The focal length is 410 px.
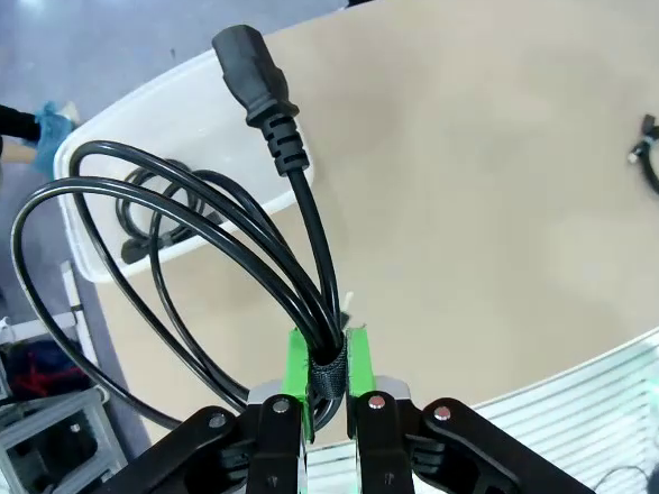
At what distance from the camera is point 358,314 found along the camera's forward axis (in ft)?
1.765

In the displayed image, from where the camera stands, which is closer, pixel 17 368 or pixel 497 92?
pixel 497 92

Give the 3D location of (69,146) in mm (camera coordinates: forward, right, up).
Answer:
(467, -356, 138)

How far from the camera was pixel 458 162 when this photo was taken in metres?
0.519

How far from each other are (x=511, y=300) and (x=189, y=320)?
1.498ft

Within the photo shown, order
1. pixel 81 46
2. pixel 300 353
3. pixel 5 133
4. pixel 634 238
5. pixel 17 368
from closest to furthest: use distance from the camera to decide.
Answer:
pixel 300 353 < pixel 634 238 < pixel 5 133 < pixel 17 368 < pixel 81 46

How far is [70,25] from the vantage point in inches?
63.13

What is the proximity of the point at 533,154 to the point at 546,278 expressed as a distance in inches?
6.80

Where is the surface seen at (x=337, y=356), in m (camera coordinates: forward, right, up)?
(0.146, 0.003, -0.040)

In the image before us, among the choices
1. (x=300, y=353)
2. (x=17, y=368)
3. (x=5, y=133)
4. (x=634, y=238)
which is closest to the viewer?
(x=300, y=353)

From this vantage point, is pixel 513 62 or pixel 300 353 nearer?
pixel 300 353

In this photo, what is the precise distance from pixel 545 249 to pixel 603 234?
0.332 ft

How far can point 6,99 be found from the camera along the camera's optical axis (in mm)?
1660

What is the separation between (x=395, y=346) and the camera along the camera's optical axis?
1.746ft

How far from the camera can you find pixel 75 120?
1.589 metres

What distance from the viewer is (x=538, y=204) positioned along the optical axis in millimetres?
506

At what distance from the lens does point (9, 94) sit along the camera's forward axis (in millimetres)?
1657

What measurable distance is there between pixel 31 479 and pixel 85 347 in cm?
79.2

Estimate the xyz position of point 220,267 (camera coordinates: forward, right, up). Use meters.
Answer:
(0.560, -0.153, -0.029)

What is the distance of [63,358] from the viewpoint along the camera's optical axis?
1.437 meters

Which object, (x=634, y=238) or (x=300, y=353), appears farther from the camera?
(x=634, y=238)

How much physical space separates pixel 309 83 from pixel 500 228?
33.0 cm

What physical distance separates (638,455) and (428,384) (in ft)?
1.967
